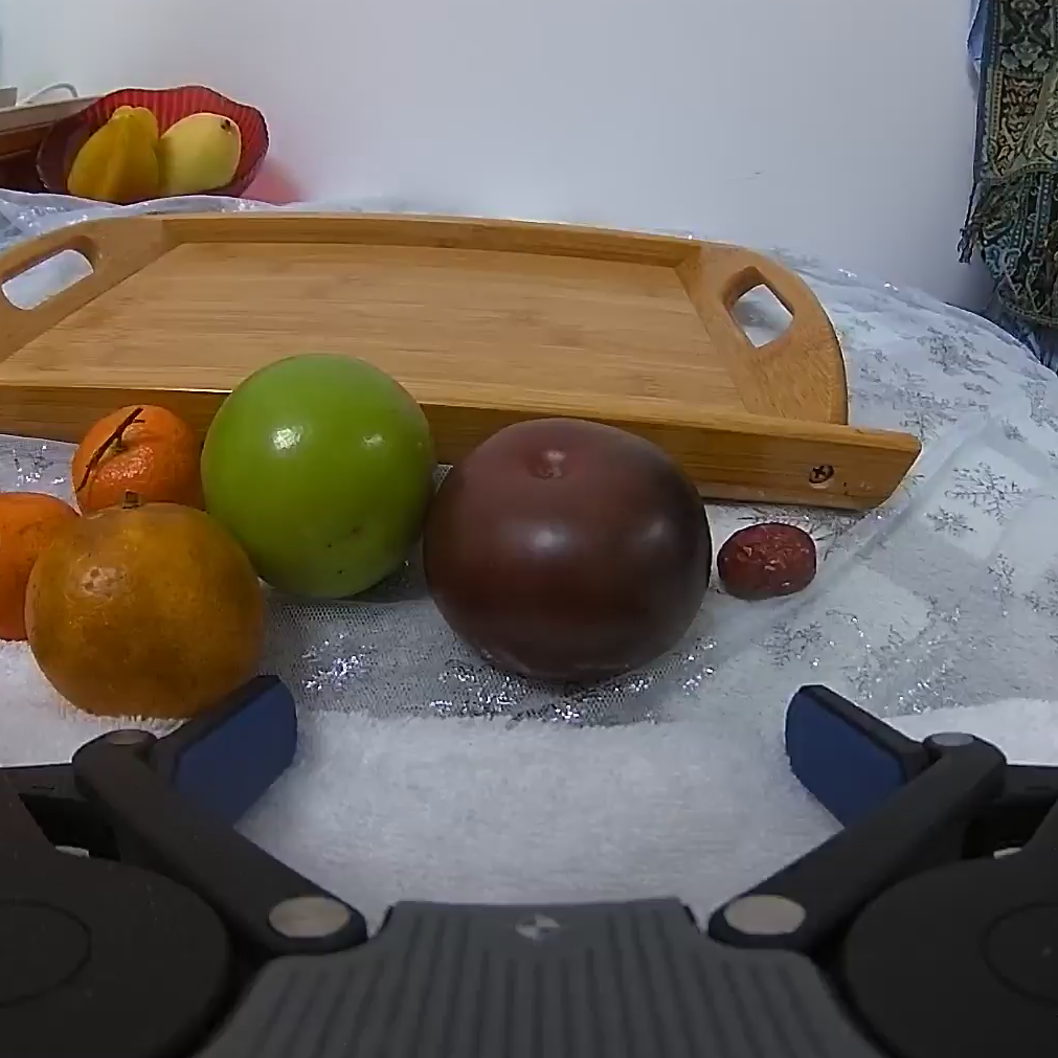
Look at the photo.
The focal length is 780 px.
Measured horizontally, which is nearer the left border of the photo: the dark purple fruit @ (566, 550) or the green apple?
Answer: the green apple
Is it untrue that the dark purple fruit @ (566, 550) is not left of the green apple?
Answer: no
